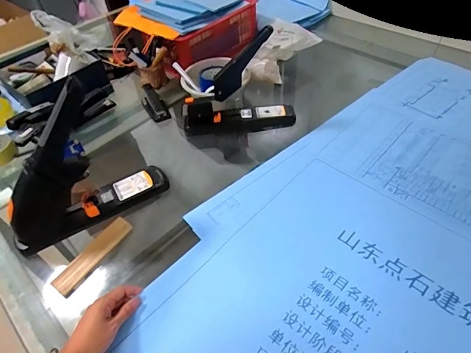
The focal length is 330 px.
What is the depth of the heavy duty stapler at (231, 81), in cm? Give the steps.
Edges: (180, 112), (295, 112)
Real size ≈ 29.1 cm
Size in the image = 295 − 180 = 115 px
Distance from the camera = focal length × real size / size in the image = 330 × 29.1 / 115 = 83.5 cm
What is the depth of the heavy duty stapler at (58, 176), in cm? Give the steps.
Edges: (72, 76), (25, 255)
Real size ≈ 35.7 cm
Size in the image = √((72 − 25)² + (255 − 76)²) = 185 px
Distance from the camera = focal length × real size / size in the image = 330 × 35.7 / 185 = 63.7 cm
